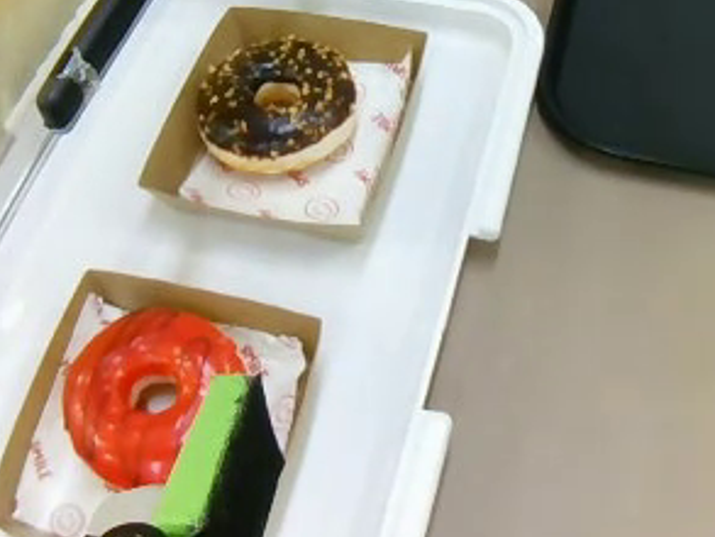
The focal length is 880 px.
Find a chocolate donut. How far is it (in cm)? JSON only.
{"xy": [279, 103], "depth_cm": 49.2}
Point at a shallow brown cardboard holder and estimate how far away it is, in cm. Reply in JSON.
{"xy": [128, 291], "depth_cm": 42.8}
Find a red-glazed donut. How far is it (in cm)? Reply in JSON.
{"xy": [154, 347], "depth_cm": 39.5}
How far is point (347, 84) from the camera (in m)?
0.506
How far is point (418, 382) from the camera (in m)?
0.416
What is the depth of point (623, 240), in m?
0.481
